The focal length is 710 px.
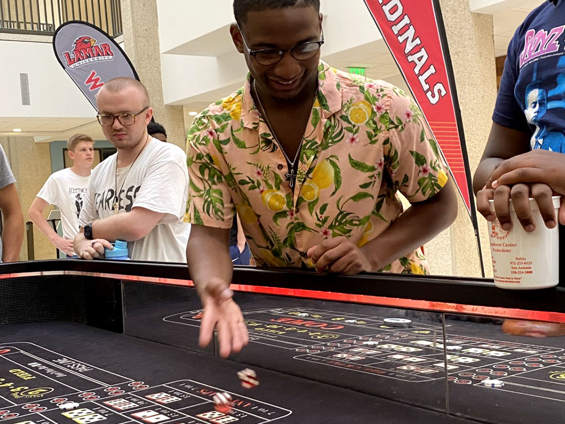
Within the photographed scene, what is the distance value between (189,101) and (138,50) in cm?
95

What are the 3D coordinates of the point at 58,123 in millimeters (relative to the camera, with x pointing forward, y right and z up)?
(11226, -3534, 1396)

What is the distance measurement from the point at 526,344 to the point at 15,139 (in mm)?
13424

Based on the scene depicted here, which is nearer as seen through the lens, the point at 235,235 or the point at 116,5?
the point at 235,235

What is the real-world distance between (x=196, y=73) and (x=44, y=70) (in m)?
2.81

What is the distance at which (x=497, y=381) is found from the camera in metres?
1.13

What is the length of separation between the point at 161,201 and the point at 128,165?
11.8 inches

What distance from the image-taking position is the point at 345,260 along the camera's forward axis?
1415 millimetres

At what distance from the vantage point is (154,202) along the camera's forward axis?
8.38 ft

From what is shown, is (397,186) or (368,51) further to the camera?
(368,51)

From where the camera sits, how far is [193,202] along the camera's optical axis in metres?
1.56

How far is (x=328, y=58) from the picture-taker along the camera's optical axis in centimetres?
688

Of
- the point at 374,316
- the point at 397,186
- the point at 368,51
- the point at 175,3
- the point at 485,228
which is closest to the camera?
the point at 374,316

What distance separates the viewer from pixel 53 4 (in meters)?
12.2

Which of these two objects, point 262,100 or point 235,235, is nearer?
point 262,100

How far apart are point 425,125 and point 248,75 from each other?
42cm

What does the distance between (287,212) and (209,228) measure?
0.56ft

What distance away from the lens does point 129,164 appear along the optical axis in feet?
9.09

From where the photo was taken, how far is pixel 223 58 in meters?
8.40

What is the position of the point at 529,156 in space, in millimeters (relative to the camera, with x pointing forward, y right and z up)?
(945, 324, 73)

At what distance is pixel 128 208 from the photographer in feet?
8.80

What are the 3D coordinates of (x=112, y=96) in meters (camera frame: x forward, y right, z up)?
(2.69, -0.64, 0.43)

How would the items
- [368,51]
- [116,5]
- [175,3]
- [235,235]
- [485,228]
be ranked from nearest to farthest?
1. [235,235]
2. [485,228]
3. [368,51]
4. [175,3]
5. [116,5]
